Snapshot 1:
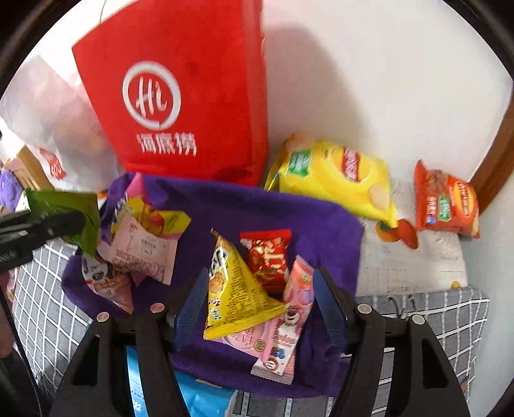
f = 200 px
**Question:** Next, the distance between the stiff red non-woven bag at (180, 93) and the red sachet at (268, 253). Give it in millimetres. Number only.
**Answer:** 183

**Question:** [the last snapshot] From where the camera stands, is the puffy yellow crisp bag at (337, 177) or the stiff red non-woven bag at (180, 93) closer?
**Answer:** stiff red non-woven bag

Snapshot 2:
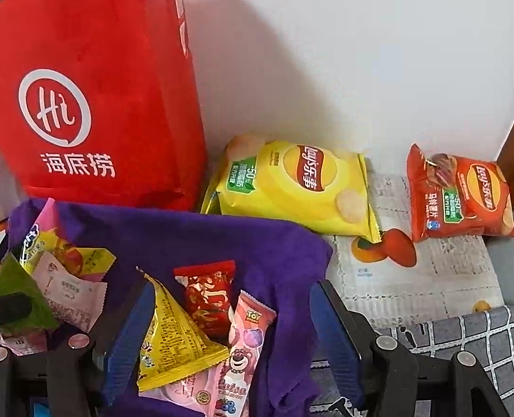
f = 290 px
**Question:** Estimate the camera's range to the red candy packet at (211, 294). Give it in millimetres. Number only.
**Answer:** 236

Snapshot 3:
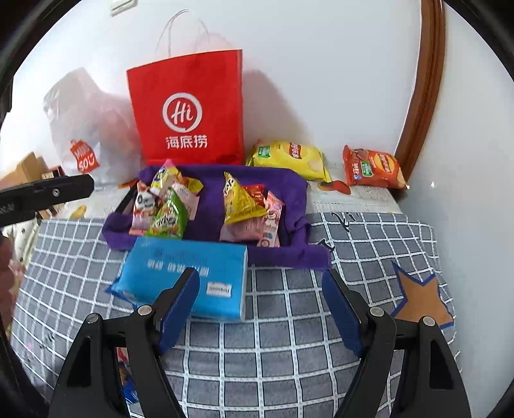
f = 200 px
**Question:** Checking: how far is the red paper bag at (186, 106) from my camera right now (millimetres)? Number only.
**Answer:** 311

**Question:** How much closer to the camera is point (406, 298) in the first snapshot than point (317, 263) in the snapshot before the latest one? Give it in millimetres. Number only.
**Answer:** 81

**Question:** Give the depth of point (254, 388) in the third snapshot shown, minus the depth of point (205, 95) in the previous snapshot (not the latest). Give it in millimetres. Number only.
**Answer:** -160

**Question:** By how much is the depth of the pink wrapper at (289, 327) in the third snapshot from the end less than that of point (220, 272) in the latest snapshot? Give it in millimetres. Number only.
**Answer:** 52

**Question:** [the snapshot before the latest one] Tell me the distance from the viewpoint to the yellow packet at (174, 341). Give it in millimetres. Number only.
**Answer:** 181

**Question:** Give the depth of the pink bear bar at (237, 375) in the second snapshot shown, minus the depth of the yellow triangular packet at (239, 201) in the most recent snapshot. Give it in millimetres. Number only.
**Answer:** -103

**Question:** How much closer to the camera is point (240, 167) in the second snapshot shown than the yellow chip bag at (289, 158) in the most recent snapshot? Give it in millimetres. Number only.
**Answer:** 118

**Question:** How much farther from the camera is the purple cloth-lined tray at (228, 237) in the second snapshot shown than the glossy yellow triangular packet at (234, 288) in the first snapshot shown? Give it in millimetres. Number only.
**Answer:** 135

